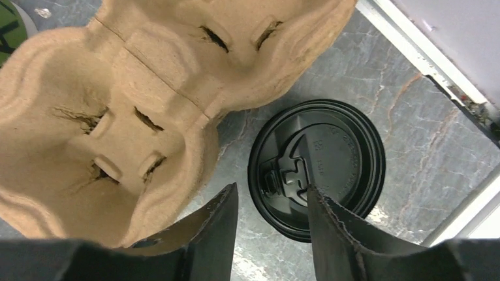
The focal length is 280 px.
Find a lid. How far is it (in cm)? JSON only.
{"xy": [318, 148], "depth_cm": 19.0}
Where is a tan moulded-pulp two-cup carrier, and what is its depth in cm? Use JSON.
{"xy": [121, 87], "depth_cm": 13.3}
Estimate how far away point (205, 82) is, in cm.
13.4
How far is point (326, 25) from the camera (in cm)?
12.6
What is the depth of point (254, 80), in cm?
13.4
